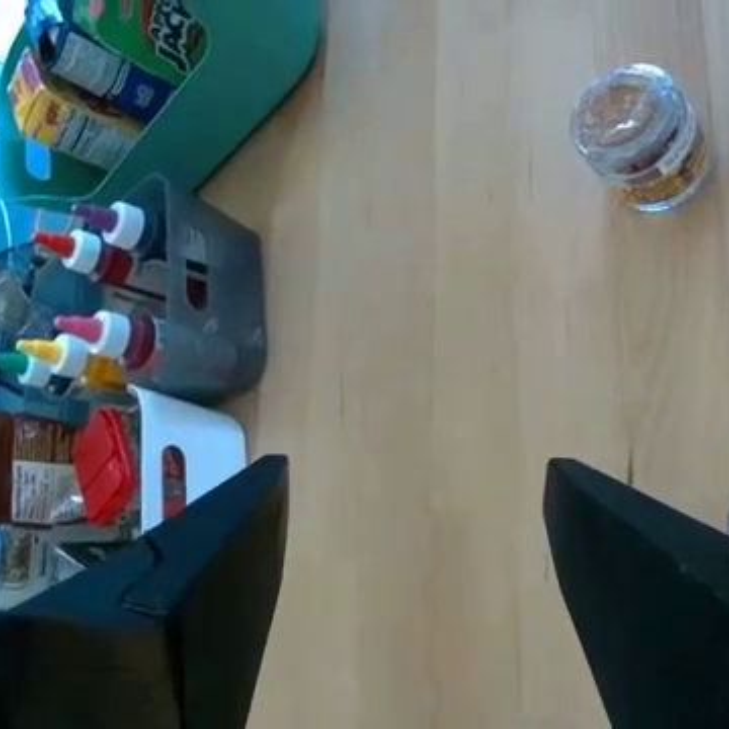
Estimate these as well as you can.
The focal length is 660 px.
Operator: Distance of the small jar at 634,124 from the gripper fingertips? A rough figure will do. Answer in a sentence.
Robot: The distance from the fingertips to the small jar at 634,124 is 191 millimeters.
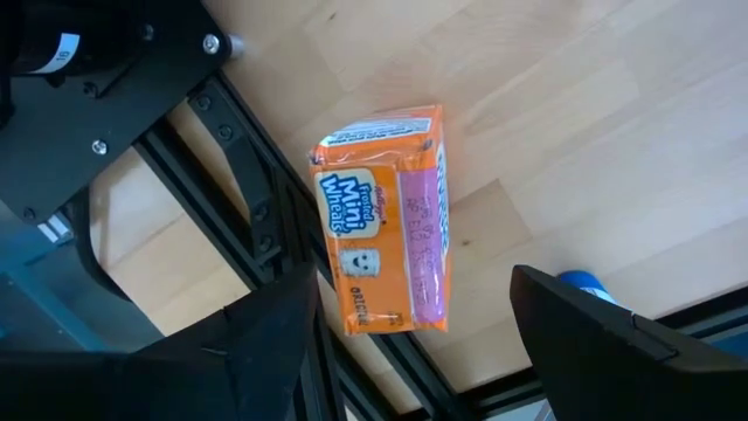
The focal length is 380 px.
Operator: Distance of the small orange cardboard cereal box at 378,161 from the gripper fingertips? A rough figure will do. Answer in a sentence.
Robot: The distance from the fingertips to the small orange cardboard cereal box is 36 millimeters.
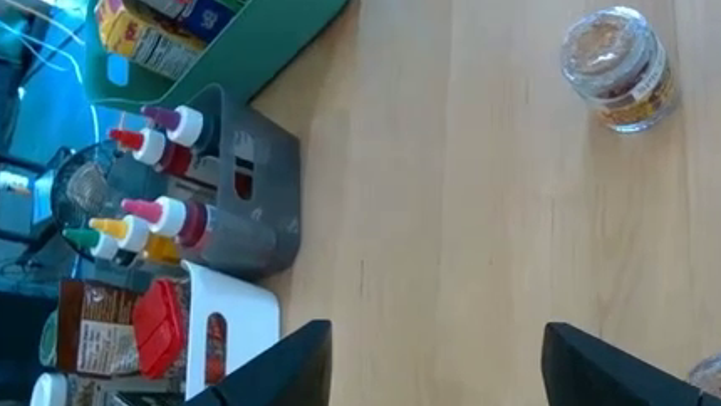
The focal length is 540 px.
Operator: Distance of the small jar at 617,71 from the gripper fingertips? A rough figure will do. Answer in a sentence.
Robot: The distance from the fingertips to the small jar at 617,71 is 183 millimeters.
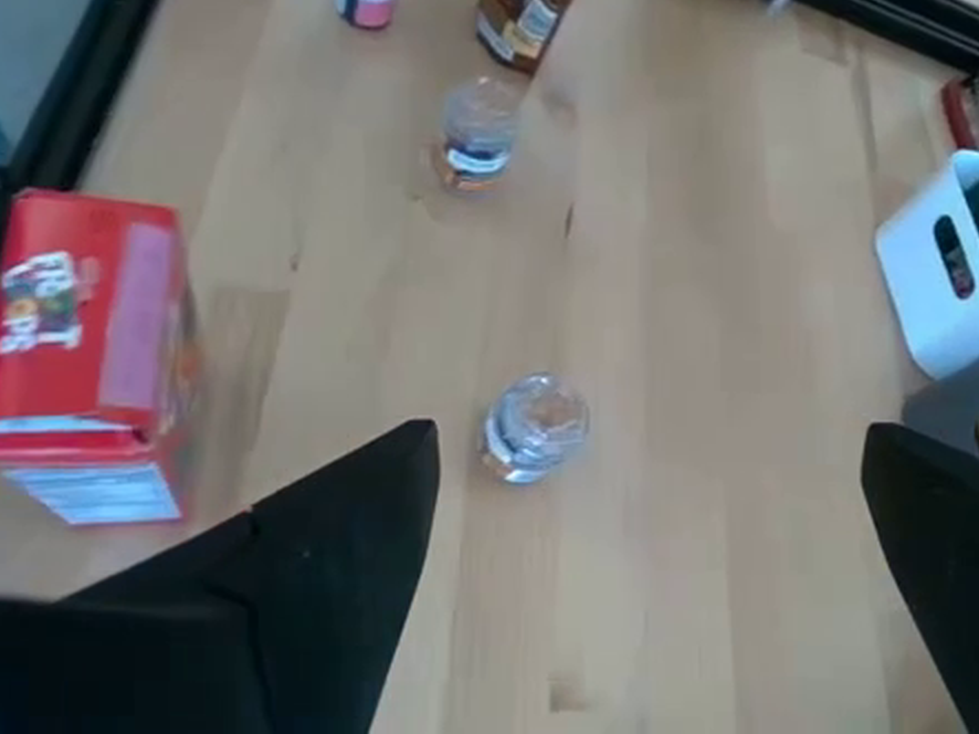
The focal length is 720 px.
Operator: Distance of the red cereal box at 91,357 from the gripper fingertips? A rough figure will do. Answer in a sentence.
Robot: The distance from the fingertips to the red cereal box is 159 millimeters.
